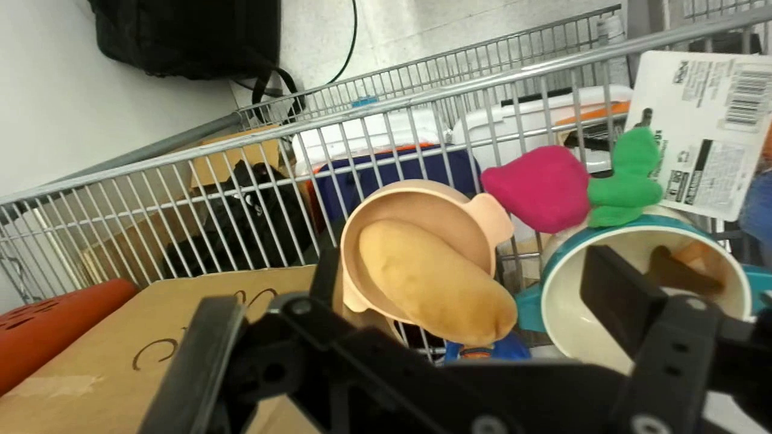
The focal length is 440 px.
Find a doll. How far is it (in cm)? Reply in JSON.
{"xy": [435, 281], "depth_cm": 31.0}
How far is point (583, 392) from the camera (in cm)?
8.8
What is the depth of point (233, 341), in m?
0.100
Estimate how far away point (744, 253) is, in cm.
29.6
